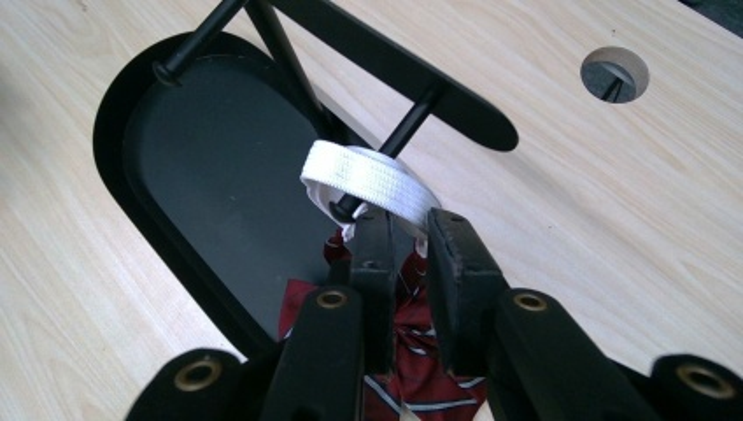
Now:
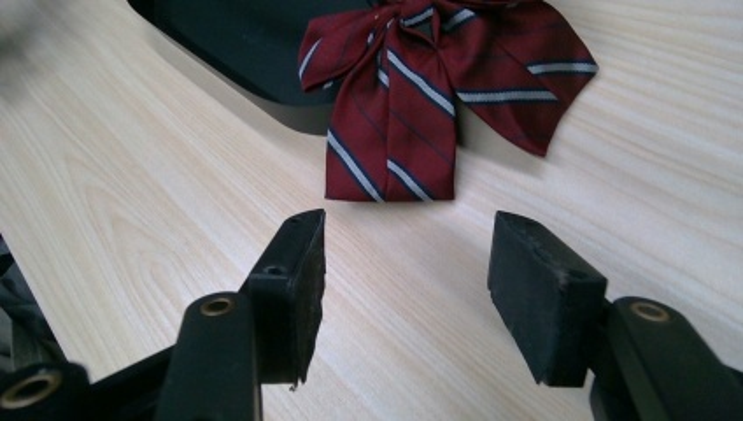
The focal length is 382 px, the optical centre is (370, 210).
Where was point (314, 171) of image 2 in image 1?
hidden
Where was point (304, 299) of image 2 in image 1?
on the gripper
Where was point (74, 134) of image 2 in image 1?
[31, 287]
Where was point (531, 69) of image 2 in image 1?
[461, 385]
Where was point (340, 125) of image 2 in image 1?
hidden
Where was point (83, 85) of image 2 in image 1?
[39, 225]
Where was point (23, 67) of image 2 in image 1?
out of view
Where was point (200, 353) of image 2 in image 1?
on the gripper
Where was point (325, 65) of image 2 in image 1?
hidden
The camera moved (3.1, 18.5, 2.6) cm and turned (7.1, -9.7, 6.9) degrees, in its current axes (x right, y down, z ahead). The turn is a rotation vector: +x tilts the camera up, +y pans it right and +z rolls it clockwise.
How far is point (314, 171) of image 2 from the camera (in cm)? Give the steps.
In image 1: hidden, so can't triangulate
Depth by eye: about 21.6 cm
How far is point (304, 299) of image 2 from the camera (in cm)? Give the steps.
In image 1: it moves with the camera, so can't triangulate
Depth by eye: about 7.8 cm
